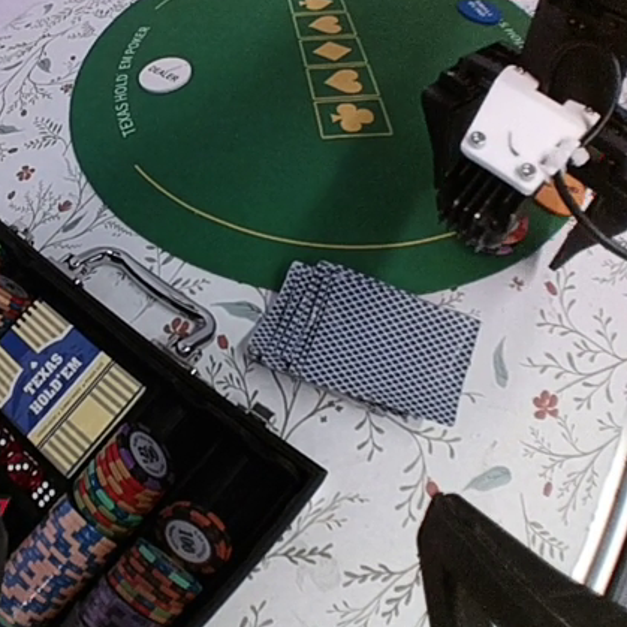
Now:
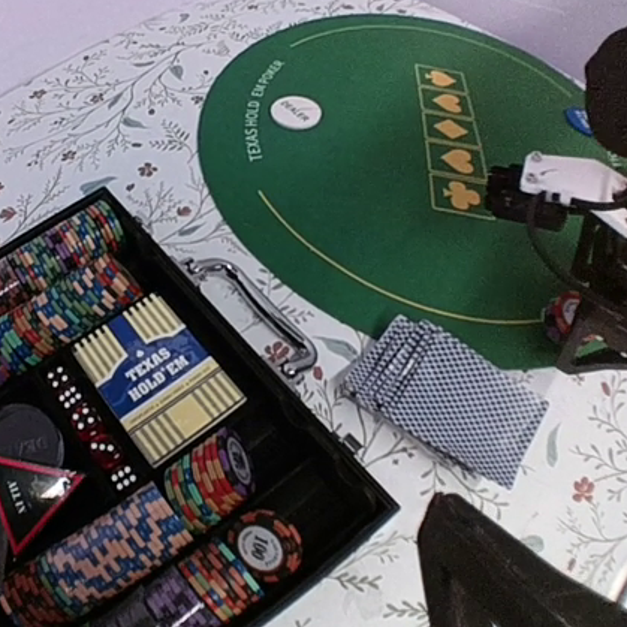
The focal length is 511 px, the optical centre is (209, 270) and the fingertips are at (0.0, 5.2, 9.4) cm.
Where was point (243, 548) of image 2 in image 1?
[173, 543]
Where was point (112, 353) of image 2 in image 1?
[9, 371]
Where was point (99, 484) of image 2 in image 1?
[22, 504]
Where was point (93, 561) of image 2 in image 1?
[23, 586]
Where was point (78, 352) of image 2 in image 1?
out of view
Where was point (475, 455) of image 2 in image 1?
[405, 396]
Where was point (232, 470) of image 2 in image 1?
[139, 467]
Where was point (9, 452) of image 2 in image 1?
out of view
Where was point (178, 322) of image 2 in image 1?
[65, 323]
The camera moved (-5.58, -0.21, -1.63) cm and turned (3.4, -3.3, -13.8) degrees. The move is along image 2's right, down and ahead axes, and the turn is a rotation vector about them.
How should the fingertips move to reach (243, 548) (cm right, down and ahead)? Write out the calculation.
Same point in image 1: (173, 543)
Lens distortion: too large to triangulate
Depth by eye ~ 23.6 cm
Right of the camera ~ 1.7 cm
Down from the camera ~ 14.3 cm
Offset = (right, down, depth) - fingertips = (1.7, 14.3, 23.6) - (0.0, 5.2, 9.4) = (1.7, 9.1, 14.2) cm
Would the fingertips close on that exact spot? no
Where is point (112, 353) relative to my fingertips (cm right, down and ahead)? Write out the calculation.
Same point in image 1: (9, 371)
Lens distortion: too large to triangulate
Depth by eye ~ 29.7 cm
Right of the camera ~ -5.7 cm
Down from the camera ~ 5.0 cm
Offset = (right, down, depth) - fingertips = (-5.7, 5.0, 29.7) - (0.0, 5.2, 9.4) = (-5.7, -0.2, 20.3) cm
Would the fingertips close on that exact spot? no
